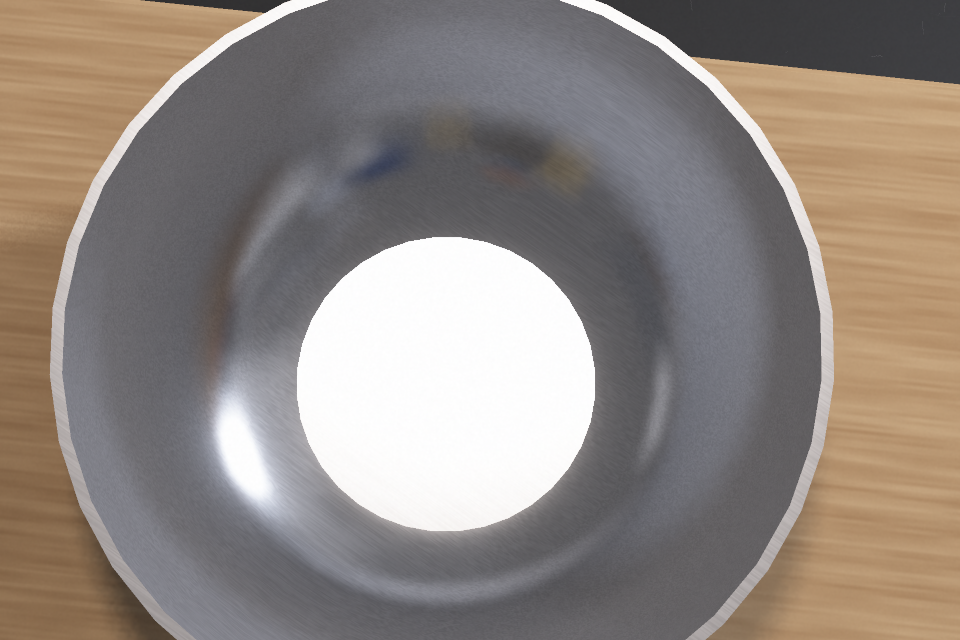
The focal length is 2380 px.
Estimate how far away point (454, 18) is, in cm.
60.6
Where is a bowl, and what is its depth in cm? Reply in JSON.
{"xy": [442, 333], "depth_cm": 63.3}
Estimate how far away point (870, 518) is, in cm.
62.7
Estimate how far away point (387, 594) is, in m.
0.612
